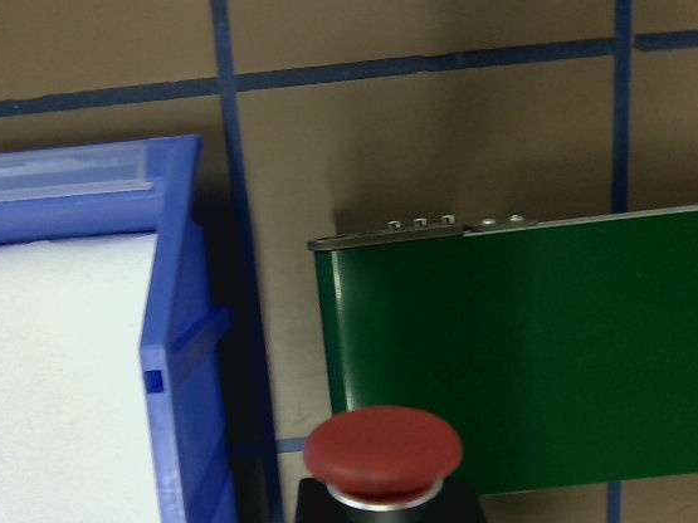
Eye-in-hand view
With the gripper opened to 2 cm, will the red-capped button @ <379, 453> fit between the fingers?

No

Please report the distance between the lens and the red-capped button @ <379, 453>.

It's 14.8 cm away.

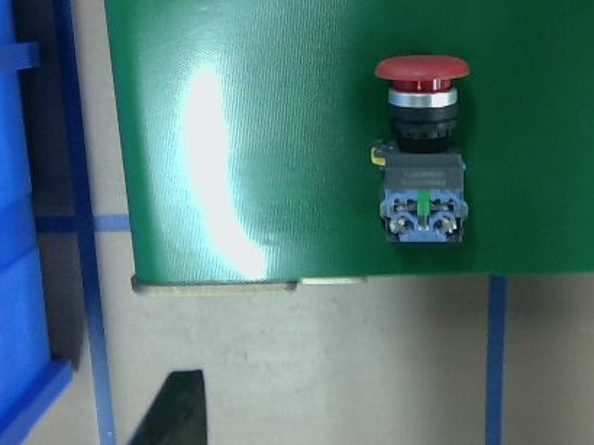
Please report the distance between the lens and the red-capped button @ <413, 73>.

It's 28.3 cm away.

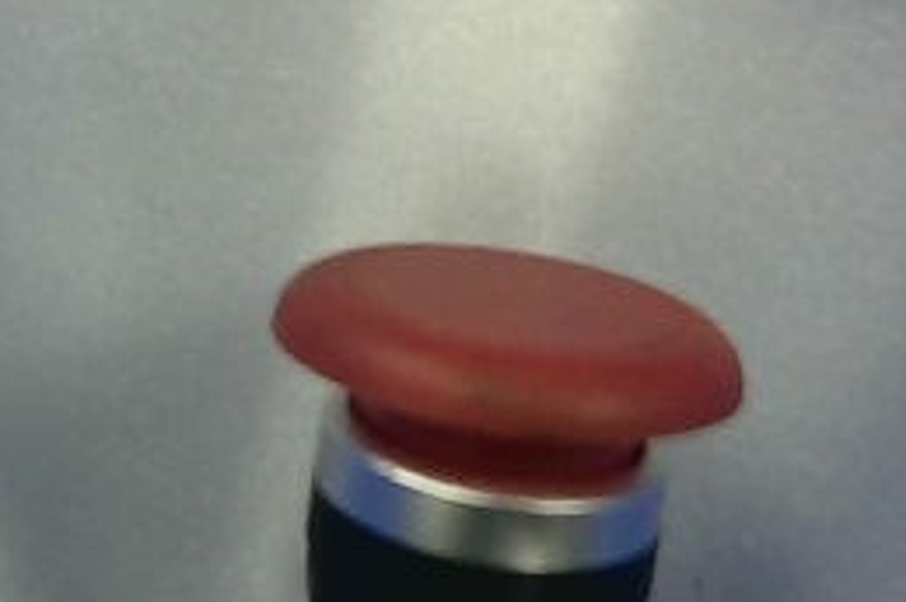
Please report the distance between the lens and the red-capped button @ <522, 369>.

It's 12.6 cm away.

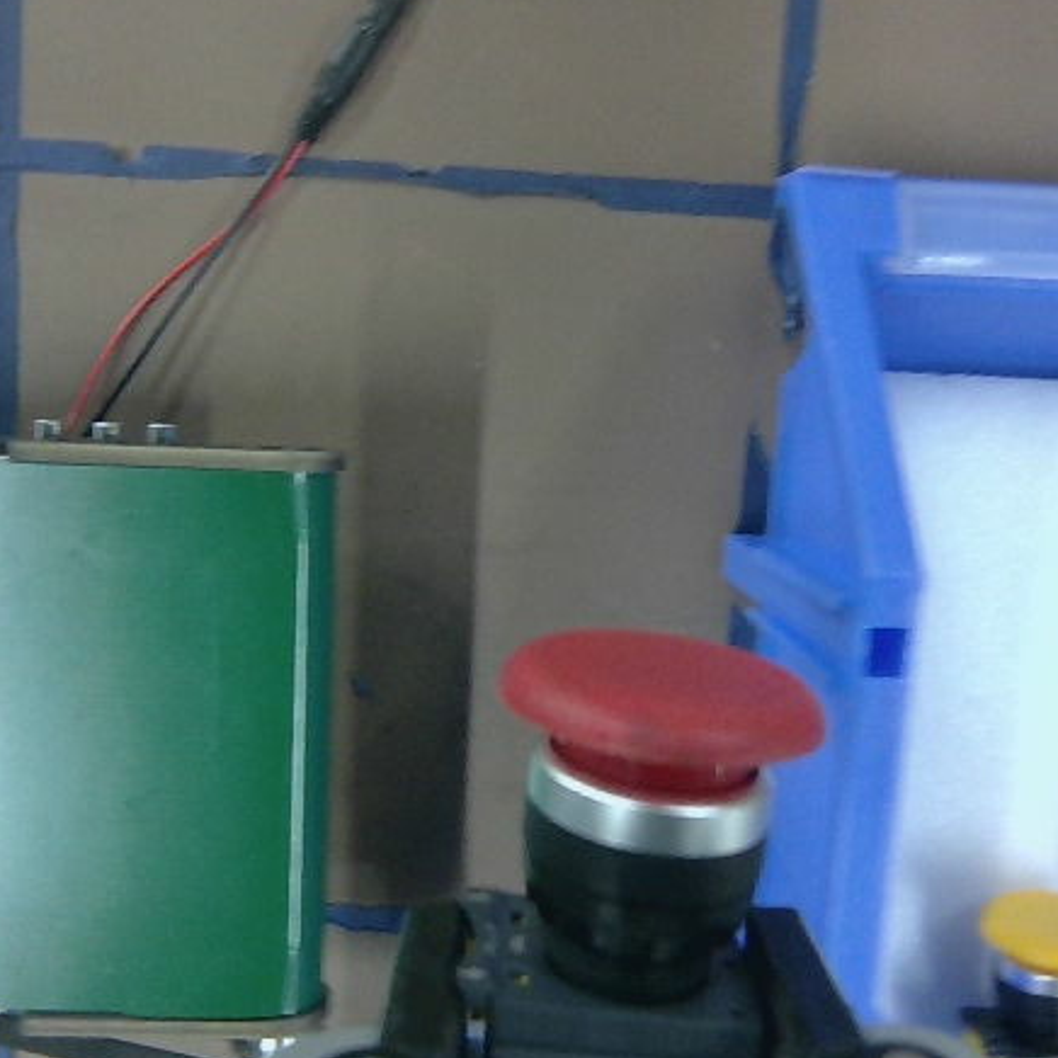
Please report the distance between the lens and the red-capped button @ <656, 714>.

It's 12.8 cm away.

